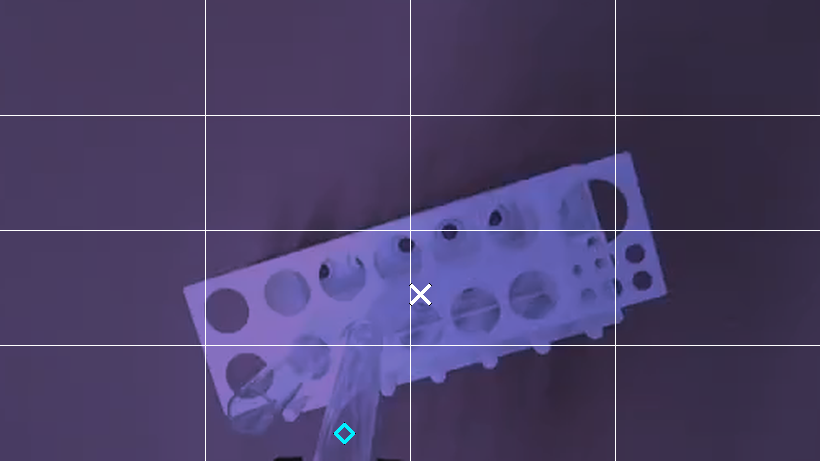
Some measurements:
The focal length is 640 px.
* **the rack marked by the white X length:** 221 mm
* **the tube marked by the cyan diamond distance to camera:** 160 mm
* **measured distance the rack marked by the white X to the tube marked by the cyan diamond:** 150 mm
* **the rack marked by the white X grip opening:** 80 mm
